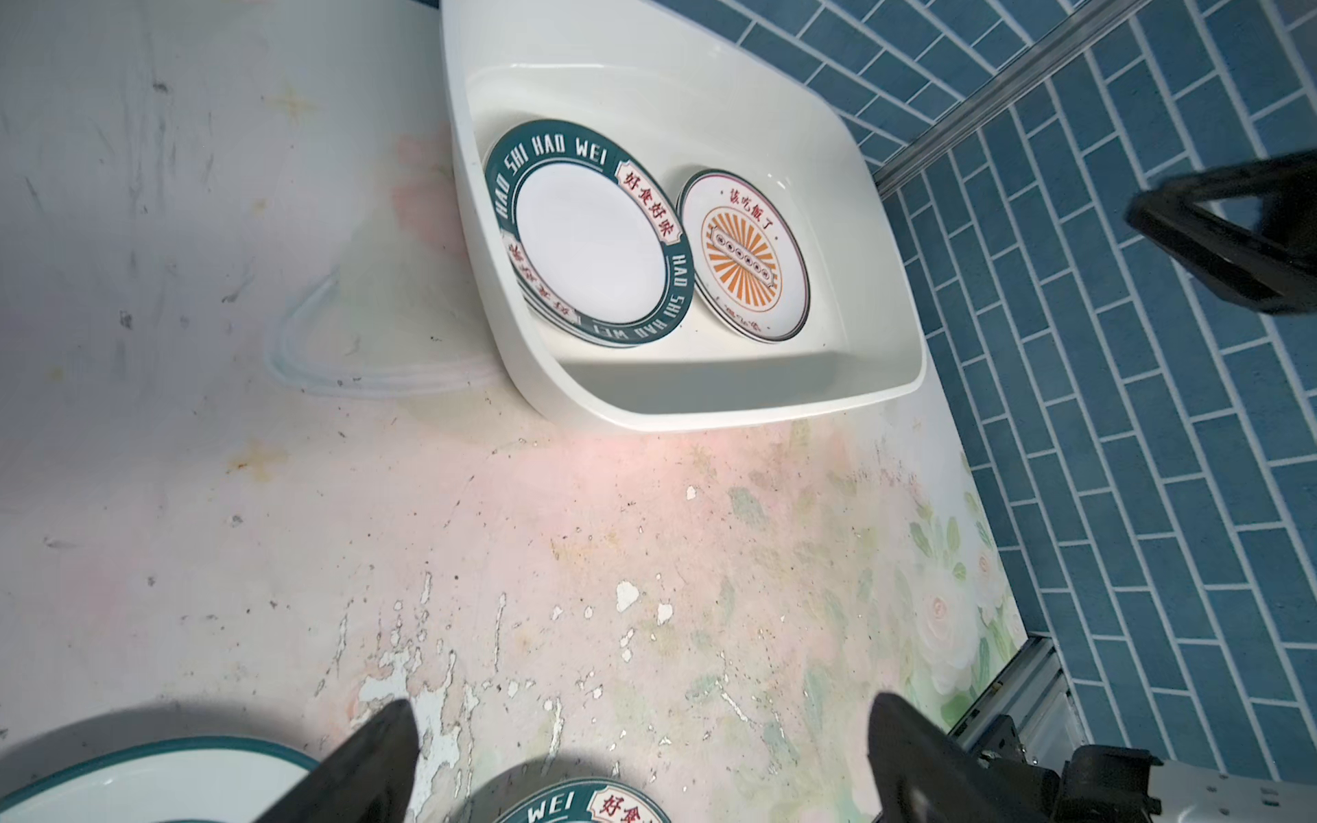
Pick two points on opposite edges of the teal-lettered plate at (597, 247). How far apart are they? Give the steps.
Physical span ≈ 17.7 cm
Opposite edges: (544, 120), (638, 343)
Span in the image = √((638 − 544)² + (343 − 120)²) = 242 px
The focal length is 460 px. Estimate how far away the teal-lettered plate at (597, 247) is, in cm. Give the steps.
Distance from the camera = focal length × physical span ÷ span in the image = 460 × 17.7 ÷ 242 = 33.6 cm
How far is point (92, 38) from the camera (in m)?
0.25
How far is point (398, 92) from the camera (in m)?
0.33
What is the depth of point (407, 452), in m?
0.28
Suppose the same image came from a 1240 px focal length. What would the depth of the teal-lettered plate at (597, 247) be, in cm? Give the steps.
Distance from the camera = focal length × physical span ÷ span in the image = 1240 × 17.7 ÷ 242 = 90.7 cm
